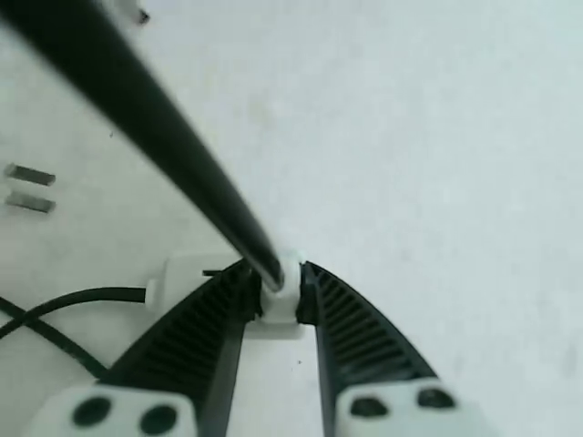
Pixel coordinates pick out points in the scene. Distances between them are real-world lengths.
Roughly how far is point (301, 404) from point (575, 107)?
0.179 metres

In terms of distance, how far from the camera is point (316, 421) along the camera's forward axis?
6.15 inches

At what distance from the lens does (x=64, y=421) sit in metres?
0.069

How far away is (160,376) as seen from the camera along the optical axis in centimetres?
8.3

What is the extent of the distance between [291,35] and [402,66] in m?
0.051

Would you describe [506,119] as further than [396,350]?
Yes

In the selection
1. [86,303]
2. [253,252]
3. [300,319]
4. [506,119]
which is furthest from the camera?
[506,119]

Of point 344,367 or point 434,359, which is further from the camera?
point 434,359

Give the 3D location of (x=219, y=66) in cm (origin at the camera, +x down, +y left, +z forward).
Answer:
(-6.3, 2.9, 17.7)

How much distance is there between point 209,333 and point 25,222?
10.5cm

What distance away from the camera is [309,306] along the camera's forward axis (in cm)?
11.9

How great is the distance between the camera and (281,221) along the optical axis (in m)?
0.167

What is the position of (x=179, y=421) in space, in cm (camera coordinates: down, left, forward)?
(3.5, 1.8, 7.0)

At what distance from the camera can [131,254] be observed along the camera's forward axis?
16.0 centimetres

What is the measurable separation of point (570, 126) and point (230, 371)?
0.185 m

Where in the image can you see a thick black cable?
(137, 118)

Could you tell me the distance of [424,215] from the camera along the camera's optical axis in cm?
17.3

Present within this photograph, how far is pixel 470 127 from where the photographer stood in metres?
0.183
